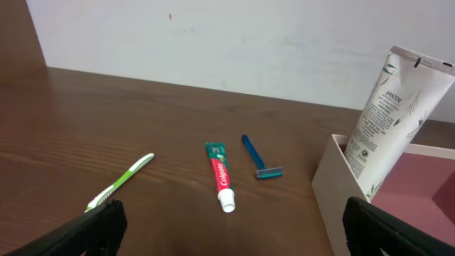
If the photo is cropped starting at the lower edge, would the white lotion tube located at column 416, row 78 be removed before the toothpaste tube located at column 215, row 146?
no
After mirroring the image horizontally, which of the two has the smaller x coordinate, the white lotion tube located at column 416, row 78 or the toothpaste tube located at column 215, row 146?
the white lotion tube
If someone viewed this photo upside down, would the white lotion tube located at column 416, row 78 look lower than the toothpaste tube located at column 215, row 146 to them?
yes
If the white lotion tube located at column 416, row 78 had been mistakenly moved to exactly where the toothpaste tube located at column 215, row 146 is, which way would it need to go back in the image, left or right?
right
